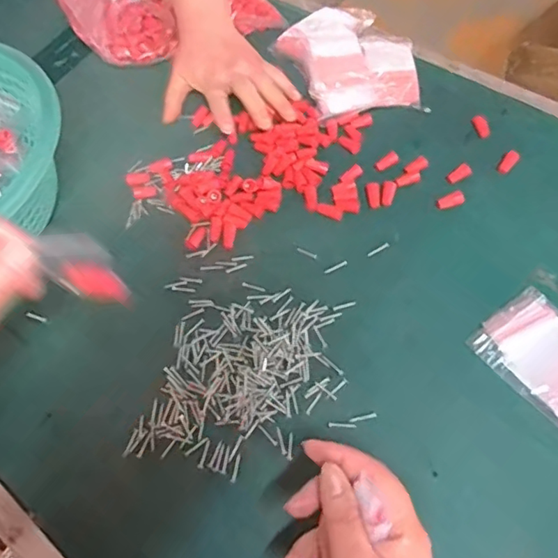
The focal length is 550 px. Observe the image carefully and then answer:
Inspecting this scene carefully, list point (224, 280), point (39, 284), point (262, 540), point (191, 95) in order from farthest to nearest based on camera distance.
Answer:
1. point (191, 95)
2. point (224, 280)
3. point (262, 540)
4. point (39, 284)

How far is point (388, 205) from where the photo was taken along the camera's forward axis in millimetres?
503

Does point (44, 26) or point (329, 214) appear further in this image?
point (44, 26)

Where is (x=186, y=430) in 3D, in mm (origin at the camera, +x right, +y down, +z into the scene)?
(-69, 111, 419)

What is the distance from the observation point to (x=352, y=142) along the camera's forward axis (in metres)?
0.545

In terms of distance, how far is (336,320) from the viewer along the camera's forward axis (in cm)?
45.0

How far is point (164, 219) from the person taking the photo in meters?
0.509

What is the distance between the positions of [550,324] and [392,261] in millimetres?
129

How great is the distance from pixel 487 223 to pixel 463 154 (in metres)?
0.086

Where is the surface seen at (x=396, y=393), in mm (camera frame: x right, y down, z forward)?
(87, 84, 424)

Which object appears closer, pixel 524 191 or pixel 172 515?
pixel 172 515

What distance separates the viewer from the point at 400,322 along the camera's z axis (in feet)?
1.458

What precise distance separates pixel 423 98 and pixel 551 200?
16.9 cm

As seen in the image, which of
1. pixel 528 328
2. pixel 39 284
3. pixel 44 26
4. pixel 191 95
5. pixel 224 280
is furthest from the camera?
pixel 44 26

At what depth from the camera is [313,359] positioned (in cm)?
43.6

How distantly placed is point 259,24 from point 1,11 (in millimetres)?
386

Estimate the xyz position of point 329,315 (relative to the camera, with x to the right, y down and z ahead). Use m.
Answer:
(0.041, 0.028, 0.453)

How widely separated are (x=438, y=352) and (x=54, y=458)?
29.9 centimetres

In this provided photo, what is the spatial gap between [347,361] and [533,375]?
5.31 inches

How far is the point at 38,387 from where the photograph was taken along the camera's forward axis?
43.9 centimetres

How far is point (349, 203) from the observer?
0.502m

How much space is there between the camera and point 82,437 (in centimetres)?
42.6

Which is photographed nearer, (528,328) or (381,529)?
(381,529)
